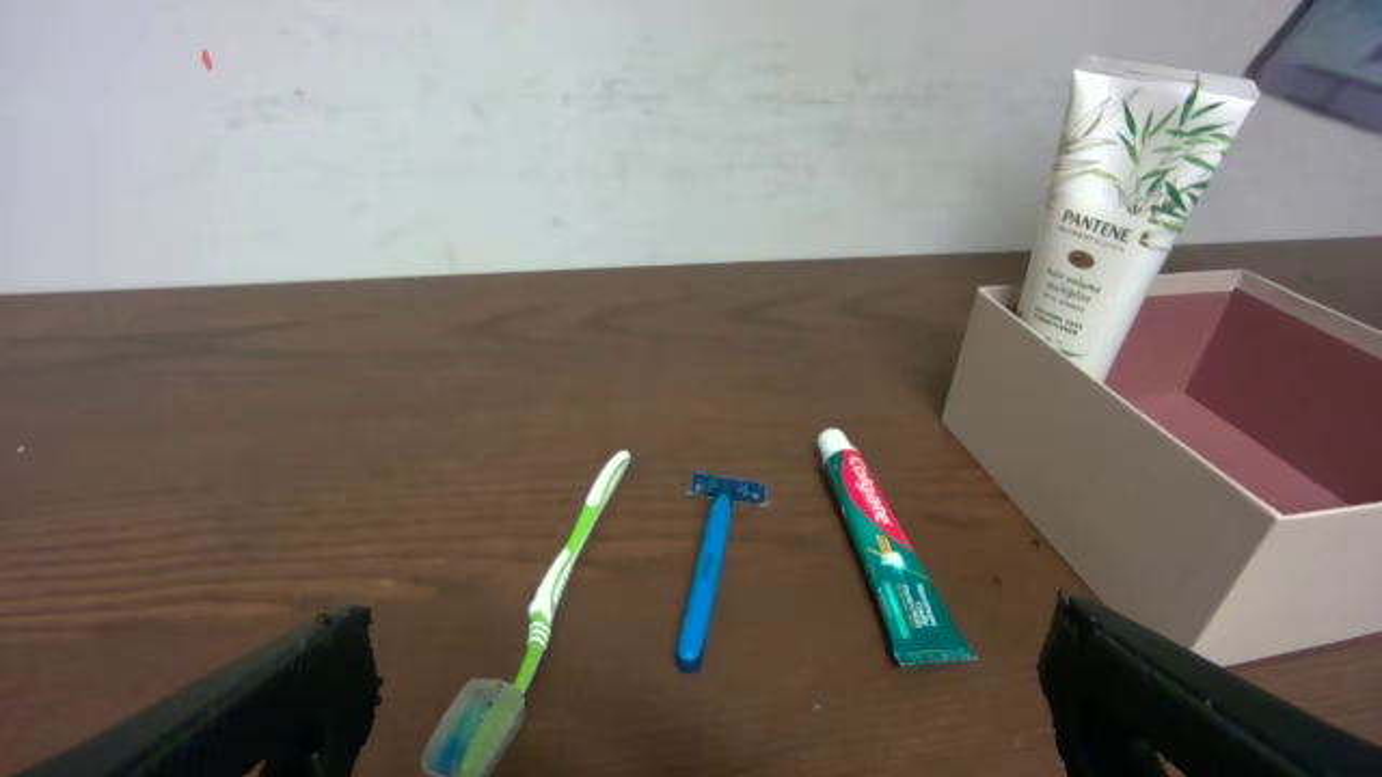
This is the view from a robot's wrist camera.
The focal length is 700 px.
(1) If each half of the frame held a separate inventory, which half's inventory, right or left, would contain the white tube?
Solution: right
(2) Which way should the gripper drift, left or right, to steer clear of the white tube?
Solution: left
